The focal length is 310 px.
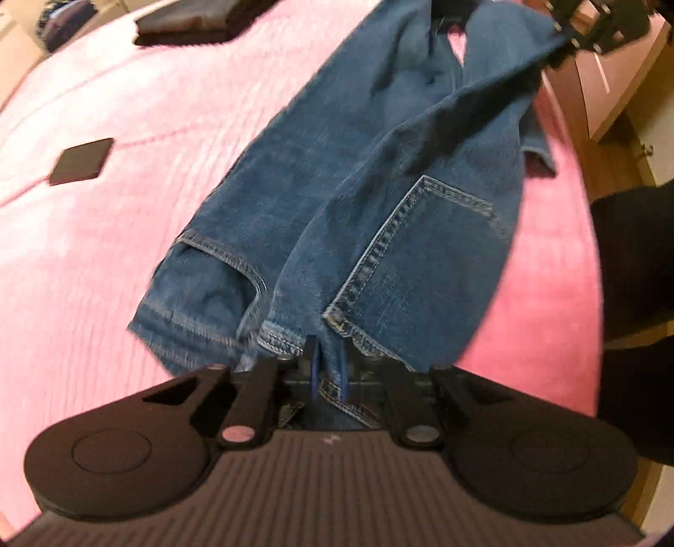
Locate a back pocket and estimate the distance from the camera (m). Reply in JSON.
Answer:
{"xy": [424, 257], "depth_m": 0.232}

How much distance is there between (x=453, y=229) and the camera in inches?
9.47

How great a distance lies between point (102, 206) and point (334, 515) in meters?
0.418

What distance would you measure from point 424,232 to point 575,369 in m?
0.186

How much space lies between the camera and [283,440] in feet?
0.207

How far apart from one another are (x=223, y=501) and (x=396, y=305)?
0.191 metres

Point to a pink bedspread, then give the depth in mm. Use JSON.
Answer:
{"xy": [126, 235], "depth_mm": 293}

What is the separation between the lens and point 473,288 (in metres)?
0.233

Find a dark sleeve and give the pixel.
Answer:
(636, 273)

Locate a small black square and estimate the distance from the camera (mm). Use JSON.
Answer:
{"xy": [82, 160], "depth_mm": 341}

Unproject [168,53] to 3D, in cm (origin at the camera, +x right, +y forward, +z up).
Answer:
(-29.8, 39.5, 41.0)

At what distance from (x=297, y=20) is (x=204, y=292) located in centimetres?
45.9

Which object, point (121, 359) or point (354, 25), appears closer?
point (121, 359)

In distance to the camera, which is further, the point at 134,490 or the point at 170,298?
the point at 170,298

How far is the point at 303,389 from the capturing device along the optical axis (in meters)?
0.099

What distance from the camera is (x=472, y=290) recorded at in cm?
23.2

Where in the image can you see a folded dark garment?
(186, 21)

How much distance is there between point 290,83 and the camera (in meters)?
0.328

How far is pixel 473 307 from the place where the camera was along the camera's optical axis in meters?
0.230

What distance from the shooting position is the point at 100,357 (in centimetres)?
25.9

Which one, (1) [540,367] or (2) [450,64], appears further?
(2) [450,64]

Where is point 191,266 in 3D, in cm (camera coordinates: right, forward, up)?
(-12.1, 25.0, 1.2)
